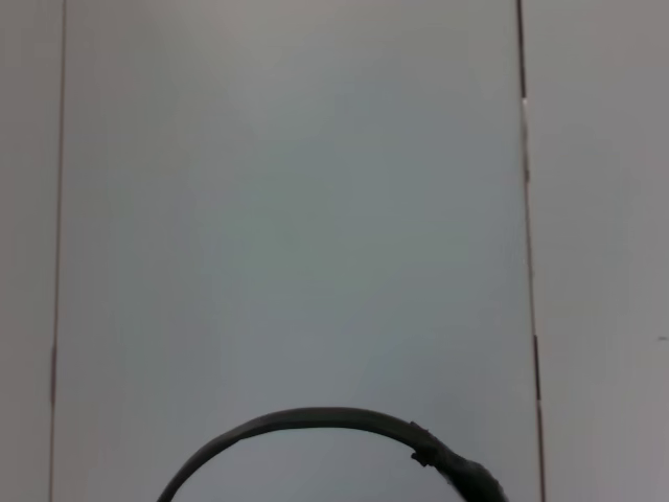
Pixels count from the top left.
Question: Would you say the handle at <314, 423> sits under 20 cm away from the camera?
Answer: no

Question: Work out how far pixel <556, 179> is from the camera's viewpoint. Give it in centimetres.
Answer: approx. 42.2 cm

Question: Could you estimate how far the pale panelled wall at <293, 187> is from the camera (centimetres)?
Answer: approx. 48.6 cm

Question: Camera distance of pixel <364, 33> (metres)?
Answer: approx. 0.478 m

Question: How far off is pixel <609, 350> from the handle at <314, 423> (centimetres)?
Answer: approx. 20.9 cm

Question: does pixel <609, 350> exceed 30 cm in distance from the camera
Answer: yes

